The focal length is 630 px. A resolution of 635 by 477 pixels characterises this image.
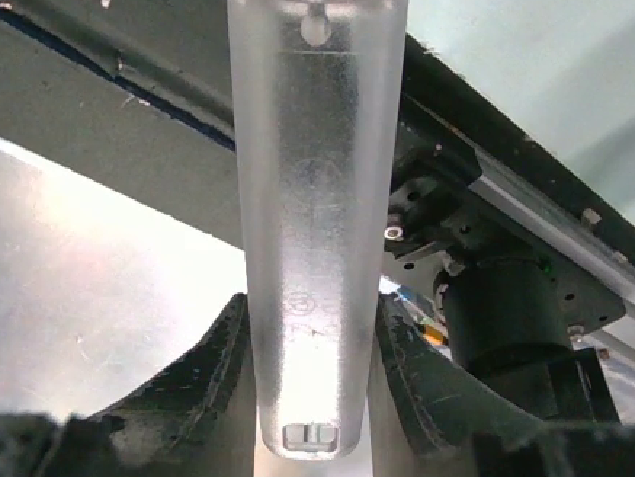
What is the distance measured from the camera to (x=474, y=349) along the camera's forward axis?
1.042ft

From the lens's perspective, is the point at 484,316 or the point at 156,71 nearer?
the point at 156,71

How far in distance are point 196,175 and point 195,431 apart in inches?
9.26

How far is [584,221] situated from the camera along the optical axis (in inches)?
14.40

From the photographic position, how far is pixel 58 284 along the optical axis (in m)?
0.36

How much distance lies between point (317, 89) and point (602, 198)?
28.7 cm

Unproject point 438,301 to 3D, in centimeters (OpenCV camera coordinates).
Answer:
(7.1, 3.7, 36.8)

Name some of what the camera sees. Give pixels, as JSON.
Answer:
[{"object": "clear plastic scoop", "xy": [314, 173]}]

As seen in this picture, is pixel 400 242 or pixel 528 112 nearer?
pixel 528 112

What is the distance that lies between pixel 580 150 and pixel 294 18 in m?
0.26

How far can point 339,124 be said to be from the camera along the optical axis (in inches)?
3.47

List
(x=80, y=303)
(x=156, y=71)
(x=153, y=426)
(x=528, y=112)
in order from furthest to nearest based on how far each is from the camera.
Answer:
(x=80, y=303) → (x=528, y=112) → (x=156, y=71) → (x=153, y=426)

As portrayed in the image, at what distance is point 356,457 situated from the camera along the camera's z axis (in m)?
0.58

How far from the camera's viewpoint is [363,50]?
0.268ft

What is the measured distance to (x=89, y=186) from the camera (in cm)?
30.4

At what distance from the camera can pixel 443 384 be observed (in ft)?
0.30

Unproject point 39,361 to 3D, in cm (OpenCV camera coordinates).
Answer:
(-19.1, 8.5, 43.1)
